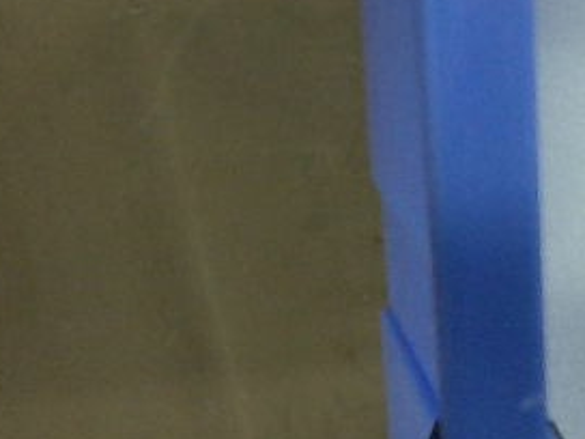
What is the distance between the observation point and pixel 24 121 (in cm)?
33.3

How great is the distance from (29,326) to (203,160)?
0.083m

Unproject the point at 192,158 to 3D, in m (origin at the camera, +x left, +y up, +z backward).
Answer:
(0.033, 0.021, -0.341)

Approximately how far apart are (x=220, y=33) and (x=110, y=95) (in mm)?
41

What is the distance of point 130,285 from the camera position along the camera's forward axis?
35.7 centimetres

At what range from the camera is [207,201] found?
13.69 inches

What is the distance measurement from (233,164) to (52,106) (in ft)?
0.200

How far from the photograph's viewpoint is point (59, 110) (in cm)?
33.2

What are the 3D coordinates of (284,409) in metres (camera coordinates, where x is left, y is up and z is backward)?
(0.002, -0.070, -0.379)

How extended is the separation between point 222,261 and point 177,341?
3.4cm

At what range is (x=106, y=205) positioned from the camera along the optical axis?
1.133 feet

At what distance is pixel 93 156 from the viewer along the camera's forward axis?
33.9 centimetres

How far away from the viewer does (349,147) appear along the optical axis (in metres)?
0.342

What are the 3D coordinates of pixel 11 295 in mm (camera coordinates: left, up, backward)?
(94, -25, -355)

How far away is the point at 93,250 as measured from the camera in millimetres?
351

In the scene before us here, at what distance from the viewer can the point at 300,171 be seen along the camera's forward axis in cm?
34.6
